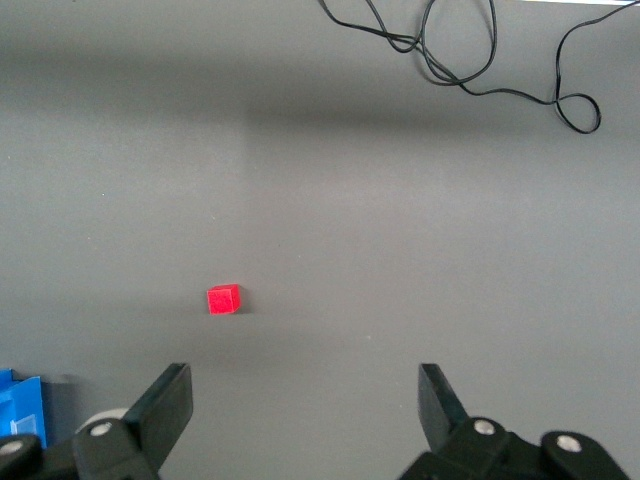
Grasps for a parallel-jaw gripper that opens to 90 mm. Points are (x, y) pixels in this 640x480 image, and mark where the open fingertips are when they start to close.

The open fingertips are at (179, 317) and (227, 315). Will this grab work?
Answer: No

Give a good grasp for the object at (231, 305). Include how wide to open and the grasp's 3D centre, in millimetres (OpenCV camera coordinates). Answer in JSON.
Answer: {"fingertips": [[219, 317], [232, 276]], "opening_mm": 65, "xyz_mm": [-145, 84, 581]}

